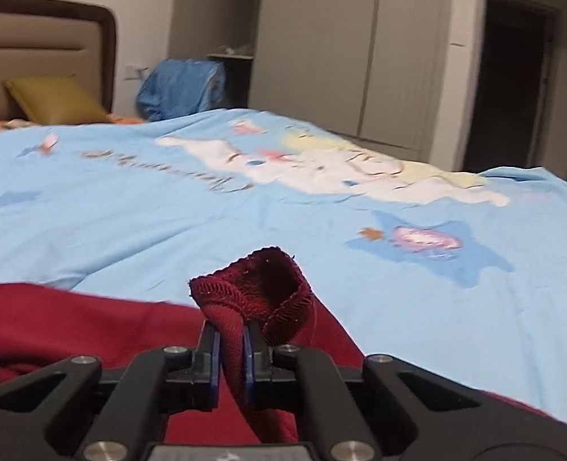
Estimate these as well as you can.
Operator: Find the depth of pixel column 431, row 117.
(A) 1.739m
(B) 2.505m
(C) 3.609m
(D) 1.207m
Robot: B
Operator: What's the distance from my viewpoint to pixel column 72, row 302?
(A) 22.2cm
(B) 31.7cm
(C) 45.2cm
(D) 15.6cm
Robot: B
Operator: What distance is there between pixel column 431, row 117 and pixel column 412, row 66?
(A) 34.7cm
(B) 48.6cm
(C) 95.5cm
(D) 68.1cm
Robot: A
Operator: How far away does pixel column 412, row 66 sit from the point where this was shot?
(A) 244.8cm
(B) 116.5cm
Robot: A
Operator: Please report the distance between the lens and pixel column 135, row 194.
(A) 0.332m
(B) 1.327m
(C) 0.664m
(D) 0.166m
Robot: C
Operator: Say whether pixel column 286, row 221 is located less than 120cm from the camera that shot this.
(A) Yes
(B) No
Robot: A
